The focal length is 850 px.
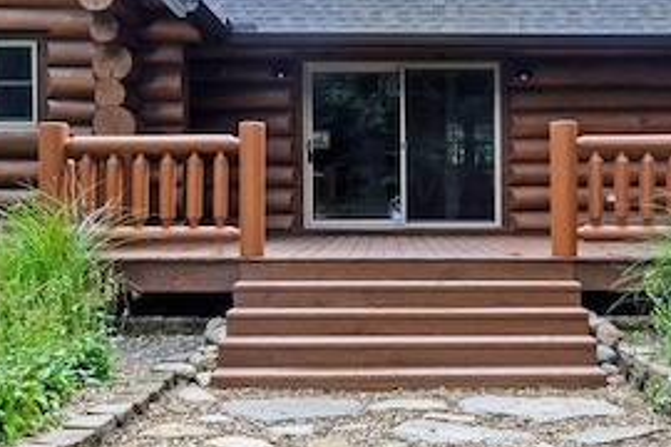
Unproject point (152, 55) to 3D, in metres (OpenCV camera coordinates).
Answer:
(-1.81, -1.67, 8.44)

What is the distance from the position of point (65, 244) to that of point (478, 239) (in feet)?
13.9

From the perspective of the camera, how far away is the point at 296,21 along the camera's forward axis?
342 inches

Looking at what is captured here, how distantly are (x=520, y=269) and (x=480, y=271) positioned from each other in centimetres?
29

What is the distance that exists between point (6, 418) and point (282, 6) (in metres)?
6.13

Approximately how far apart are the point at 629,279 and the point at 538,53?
370cm

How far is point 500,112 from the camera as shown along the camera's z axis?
9.40 meters

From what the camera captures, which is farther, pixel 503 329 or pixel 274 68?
pixel 274 68

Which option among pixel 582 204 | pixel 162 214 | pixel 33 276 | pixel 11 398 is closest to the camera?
pixel 11 398

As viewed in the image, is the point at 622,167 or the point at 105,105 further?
the point at 105,105

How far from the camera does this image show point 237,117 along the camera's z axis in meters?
9.37

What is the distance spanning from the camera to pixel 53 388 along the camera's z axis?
4.52 m

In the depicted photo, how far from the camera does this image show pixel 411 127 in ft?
31.2

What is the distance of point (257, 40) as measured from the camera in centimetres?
866

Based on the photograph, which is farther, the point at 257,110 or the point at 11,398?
the point at 257,110

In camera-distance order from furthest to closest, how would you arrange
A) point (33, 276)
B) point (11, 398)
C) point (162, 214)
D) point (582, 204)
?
1. point (582, 204)
2. point (162, 214)
3. point (33, 276)
4. point (11, 398)

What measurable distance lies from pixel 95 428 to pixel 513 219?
621 cm

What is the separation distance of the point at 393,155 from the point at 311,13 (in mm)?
1841

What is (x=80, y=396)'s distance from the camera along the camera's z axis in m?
4.68

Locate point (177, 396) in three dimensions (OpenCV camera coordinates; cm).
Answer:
(-93, 102, 514)

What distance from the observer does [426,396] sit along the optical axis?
5.16m

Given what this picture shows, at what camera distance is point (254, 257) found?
6251 mm

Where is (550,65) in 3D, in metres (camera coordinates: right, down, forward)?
(2.36, -1.74, 9.17)
